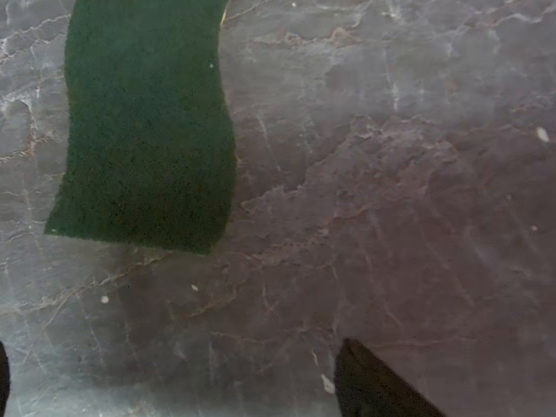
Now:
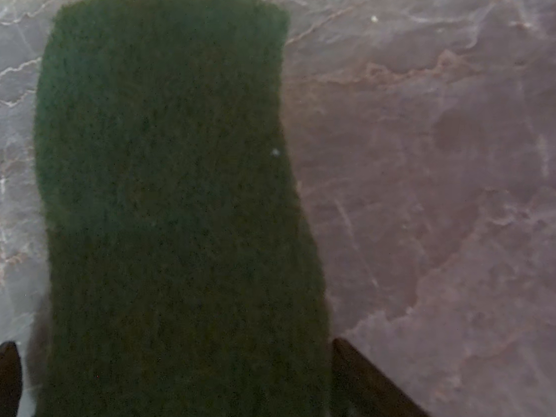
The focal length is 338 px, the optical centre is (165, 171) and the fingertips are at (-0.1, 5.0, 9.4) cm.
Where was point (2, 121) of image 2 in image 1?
[41, 52]
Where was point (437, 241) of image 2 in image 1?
[321, 145]
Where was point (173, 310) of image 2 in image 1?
[141, 148]
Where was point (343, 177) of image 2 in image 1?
[264, 102]
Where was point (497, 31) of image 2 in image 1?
[373, 18]
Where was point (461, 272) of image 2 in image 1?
[335, 165]
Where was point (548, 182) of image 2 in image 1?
[396, 113]
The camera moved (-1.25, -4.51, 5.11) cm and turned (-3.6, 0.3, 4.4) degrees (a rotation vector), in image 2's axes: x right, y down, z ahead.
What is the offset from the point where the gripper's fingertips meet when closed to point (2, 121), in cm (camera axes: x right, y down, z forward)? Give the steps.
Match in image 1: (41, 52)
Lens distortion: small, but non-square pixels can throw off triangulation
Depth by eye ≈ 11.4 cm
Right of the camera = (x - centre x) × depth / focal length = (2 - 165) × 11.4 / 338 = -5.5 cm
Down from the camera = (y - centre y) × depth / focal length = (121 - 171) × 11.4 / 338 = -1.7 cm
Offset = (right, down, depth) - fingertips = (-5.5, -1.7, 11.4) - (-0.1, 5.0, 9.4) = (-5.4, -6.7, 2.0) cm
Between the fingers? no
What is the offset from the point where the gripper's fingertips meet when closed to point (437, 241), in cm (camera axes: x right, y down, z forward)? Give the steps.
Match in image 1: (321, 145)
Lens distortion: small
Corrected for the turn = (321, 145) rotated by (3.6, -0.3, -4.4) degrees = (317, 112)
Disparity in y = 112 - 241 = -129 px
Pixels from centre = 112 - 171 = -59 px
Depth = (focal length × move down - pixels from centre × move ahead) / disparity = (338 × (-4.51) - (-59) × 5.11) / (-129) = (-1524.38 - (-301.49)) / (-129) = -1222.89 / (-129) = 9.5 cm
Right of the camera = (x - centre x) × depth / focal length = (437 - 165) × 9.5 / 338 = 7.6 cm
Down from the camera = (y - centre y) × depth / focal length = (241 - 171) × 9.5 / 338 = 2.0 cm
Offset = (right, down, depth) - fingertips = (7.6, 2.0, 9.5) - (-0.1, 5.0, 9.4) = (7.7, -3.0, 0.1) cm
Between the fingers? no
